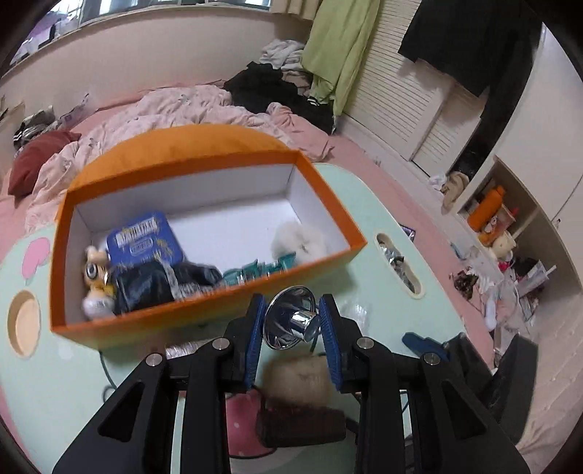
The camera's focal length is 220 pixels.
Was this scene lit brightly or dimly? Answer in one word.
Brightly

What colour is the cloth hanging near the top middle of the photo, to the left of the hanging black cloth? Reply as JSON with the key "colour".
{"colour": "light green"}

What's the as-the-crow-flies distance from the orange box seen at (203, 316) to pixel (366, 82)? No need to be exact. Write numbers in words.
one thousand one hundred ninety-three millimetres

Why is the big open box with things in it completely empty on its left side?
It isn't; there are several items on its left side.

